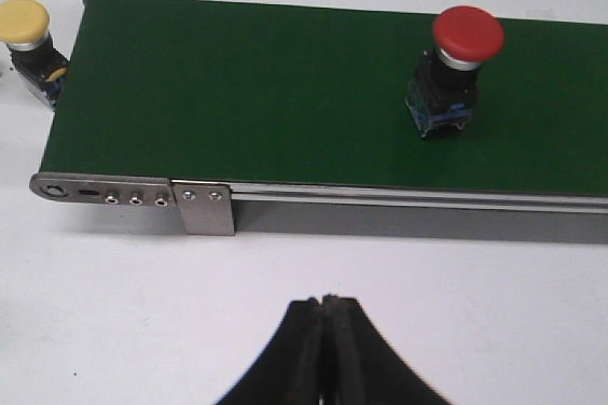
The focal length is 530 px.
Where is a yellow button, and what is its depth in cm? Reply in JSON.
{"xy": [18, 21], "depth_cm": 34.9}
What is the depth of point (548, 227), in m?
0.398
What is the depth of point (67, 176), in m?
0.304
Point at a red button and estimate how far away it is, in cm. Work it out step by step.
Position in the image: (466, 31)
Edges: (433, 34), (503, 34)
Apparent size = 503 - 433 = 70 px
Actual size ≈ 3.7 cm
Distance from the camera = focal length * actual size / apparent size = 530 * 3.7 / 70 = 28.0 cm
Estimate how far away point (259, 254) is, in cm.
37.0
